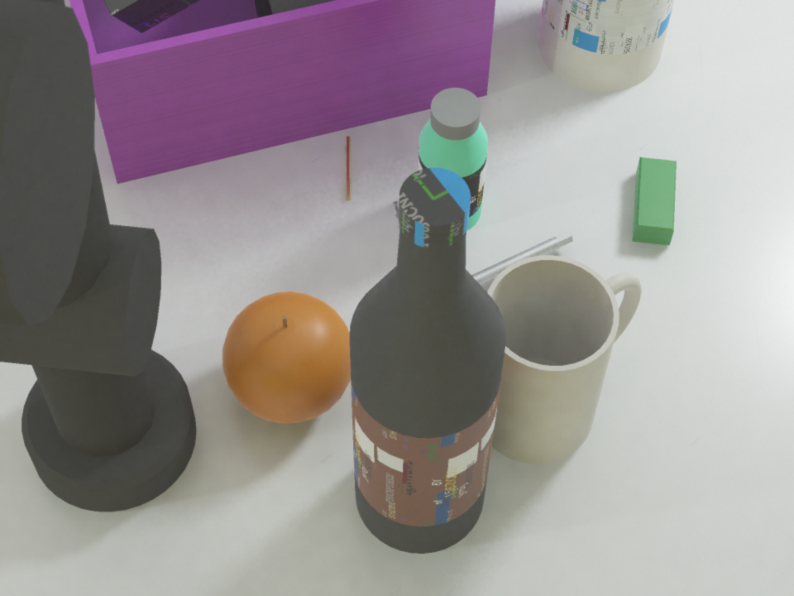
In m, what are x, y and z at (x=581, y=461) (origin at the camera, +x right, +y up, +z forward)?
(0.110, -0.097, 0.902)

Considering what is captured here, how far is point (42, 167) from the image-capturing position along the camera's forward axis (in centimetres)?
34.4

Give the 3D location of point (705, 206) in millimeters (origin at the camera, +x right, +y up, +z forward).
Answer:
(204, 60, 1000)

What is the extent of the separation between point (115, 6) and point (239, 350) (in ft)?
0.764

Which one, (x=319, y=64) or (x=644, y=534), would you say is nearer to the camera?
(x=644, y=534)

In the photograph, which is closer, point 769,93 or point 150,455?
point 150,455

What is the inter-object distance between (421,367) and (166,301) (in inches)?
11.95

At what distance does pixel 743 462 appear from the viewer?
902mm

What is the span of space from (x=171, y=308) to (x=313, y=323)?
12.8 cm

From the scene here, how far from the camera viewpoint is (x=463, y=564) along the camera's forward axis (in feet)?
2.845

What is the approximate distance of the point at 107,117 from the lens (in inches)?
37.26

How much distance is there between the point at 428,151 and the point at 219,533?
0.261 meters

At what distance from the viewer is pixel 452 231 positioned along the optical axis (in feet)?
2.075

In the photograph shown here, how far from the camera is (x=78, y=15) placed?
0.924 m

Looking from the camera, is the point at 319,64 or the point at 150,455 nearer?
the point at 150,455

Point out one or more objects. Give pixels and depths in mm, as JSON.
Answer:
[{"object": "mug", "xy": [555, 332], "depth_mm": 904}]

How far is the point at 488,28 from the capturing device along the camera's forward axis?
3.239ft

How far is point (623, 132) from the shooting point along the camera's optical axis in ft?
3.383
